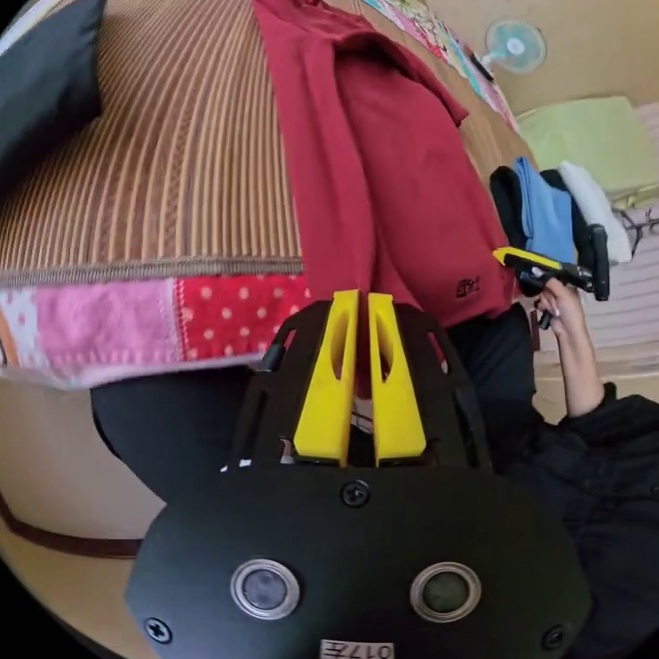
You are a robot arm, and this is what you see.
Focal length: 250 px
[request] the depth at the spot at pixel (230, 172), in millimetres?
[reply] 185 millimetres
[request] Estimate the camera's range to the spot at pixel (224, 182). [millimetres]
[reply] 182 millimetres
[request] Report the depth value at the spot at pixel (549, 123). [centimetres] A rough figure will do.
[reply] 103 centimetres
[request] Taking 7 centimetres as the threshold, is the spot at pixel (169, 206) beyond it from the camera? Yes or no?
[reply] yes
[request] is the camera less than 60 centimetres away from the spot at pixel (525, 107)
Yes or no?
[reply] no
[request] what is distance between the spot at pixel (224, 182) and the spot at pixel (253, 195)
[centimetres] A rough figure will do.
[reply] 3 centimetres
